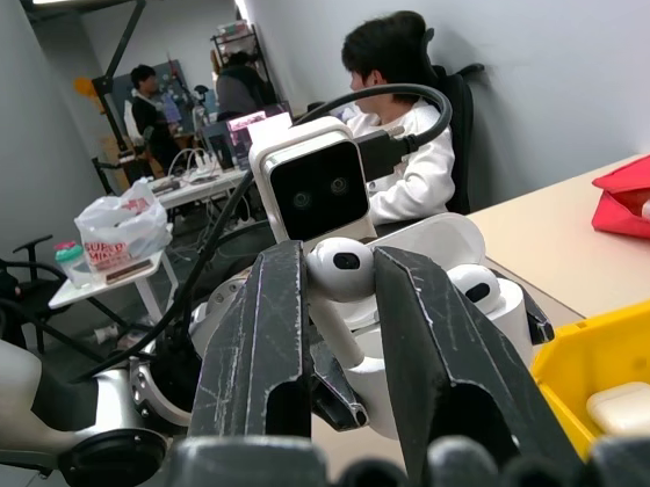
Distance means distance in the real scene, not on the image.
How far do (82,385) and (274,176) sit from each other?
21.9 centimetres

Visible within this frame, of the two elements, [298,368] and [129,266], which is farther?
[129,266]

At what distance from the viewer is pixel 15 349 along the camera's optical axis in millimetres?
271

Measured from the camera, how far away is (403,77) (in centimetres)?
121.2

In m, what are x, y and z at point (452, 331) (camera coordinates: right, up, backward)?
(0.018, -0.013, -0.067)

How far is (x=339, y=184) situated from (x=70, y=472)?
0.799ft

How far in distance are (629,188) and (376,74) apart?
77.4 cm

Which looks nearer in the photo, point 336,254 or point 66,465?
point 336,254

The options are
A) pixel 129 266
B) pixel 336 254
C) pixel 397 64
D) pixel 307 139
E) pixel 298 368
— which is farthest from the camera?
pixel 129 266

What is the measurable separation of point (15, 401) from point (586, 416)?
378 mm

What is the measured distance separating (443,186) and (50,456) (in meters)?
0.969

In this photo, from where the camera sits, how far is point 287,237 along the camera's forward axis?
20.2 centimetres

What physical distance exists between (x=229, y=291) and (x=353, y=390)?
14.7 centimetres

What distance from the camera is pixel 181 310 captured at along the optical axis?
0.935 feet

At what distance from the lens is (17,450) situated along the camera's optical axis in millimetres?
258

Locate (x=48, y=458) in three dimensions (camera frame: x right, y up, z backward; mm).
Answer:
(-168, -131, -272)

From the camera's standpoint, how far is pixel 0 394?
0.246 m

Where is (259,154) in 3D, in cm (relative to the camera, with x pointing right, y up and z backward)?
(-2.8, 3.7, -19.1)

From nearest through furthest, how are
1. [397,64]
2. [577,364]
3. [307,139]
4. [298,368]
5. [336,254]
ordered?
1. [298,368]
2. [336,254]
3. [307,139]
4. [577,364]
5. [397,64]

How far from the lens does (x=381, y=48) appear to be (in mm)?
1178

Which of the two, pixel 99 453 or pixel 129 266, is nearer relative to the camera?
pixel 99 453

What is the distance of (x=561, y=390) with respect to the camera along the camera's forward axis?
34.0cm

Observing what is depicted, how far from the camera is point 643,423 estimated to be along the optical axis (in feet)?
1.013
